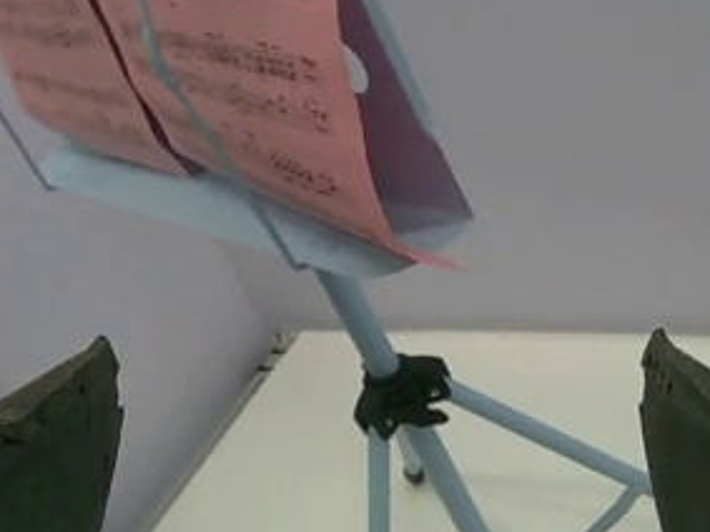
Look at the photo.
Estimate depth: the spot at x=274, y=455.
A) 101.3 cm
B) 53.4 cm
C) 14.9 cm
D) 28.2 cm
A) 101.3 cm

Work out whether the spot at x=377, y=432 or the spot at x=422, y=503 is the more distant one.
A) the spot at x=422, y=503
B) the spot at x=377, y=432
A) the spot at x=422, y=503

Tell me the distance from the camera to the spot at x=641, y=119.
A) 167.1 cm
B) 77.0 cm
B) 77.0 cm

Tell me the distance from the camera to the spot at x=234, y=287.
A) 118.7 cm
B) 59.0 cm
A) 118.7 cm

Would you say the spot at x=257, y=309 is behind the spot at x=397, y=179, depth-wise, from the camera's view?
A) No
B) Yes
B) Yes

